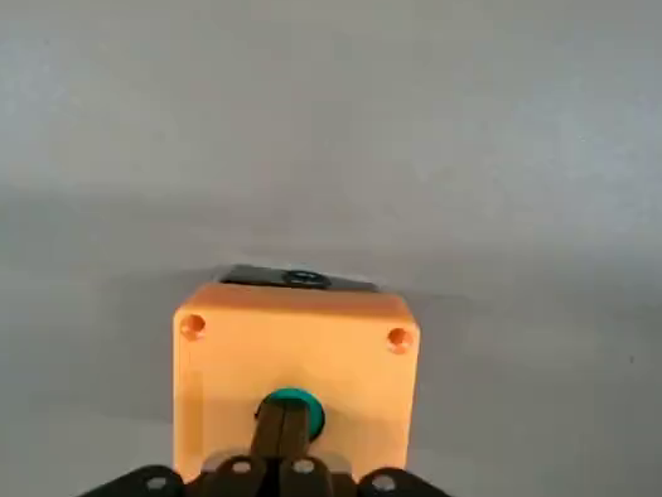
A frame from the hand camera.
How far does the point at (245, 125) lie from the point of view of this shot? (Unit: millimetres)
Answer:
219 millimetres
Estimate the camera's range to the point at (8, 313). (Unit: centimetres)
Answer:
22.6 centimetres
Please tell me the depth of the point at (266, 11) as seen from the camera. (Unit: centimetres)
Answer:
21.3 centimetres
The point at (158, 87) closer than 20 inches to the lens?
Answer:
Yep
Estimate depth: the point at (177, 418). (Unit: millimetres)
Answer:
161 millimetres
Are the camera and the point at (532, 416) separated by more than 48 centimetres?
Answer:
Nope
